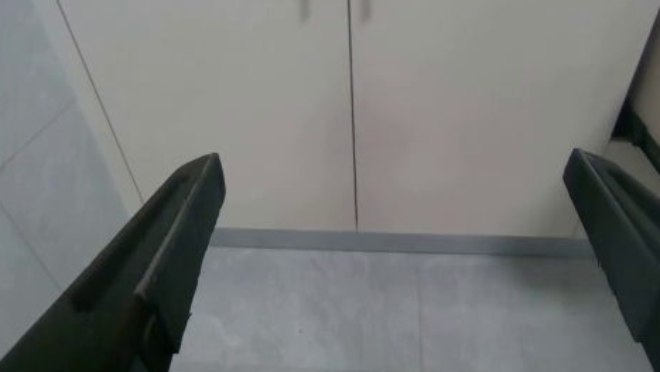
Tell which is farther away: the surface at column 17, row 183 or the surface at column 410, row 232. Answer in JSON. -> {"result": "surface at column 410, row 232"}
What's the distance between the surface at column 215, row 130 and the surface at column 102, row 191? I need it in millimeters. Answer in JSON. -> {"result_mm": 245}
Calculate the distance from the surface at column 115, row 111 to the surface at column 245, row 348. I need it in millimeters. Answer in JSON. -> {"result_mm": 491}
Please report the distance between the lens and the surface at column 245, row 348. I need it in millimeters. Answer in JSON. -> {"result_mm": 899}
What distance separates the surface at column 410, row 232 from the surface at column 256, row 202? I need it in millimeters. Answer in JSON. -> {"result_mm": 314}
